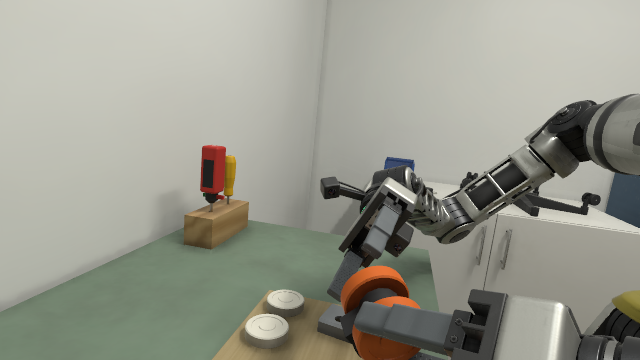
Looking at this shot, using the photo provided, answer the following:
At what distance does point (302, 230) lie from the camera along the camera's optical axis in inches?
39.07

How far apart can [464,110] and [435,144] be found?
0.24m

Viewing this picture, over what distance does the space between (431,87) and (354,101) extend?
1.466 ft

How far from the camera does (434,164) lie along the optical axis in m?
2.10

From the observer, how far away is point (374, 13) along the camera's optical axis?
205.3 cm

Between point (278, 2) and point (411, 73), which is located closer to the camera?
point (278, 2)

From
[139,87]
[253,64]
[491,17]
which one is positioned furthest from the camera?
[491,17]

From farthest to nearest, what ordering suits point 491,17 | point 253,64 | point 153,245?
point 491,17 > point 253,64 > point 153,245

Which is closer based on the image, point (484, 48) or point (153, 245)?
point (153, 245)

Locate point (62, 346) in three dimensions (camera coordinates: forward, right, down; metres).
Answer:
(0.450, -0.324, 0.210)

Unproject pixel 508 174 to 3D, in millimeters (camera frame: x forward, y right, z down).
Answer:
(714, 377, -11)

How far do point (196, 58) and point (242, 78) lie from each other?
0.27 metres

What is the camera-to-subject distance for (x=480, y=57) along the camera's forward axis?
1961 millimetres

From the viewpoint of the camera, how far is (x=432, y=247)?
1519 millimetres

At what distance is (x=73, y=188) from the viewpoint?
24.42 inches

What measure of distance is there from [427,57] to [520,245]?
3.738 feet

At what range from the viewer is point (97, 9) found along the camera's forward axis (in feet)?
2.03

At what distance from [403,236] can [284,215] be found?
143.2 cm

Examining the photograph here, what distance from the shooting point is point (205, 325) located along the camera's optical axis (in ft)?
1.71

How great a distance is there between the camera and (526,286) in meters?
1.46

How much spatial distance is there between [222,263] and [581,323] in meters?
1.48

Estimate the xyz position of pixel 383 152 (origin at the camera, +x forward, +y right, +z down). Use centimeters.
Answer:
(215.8, 38.4, -16.6)
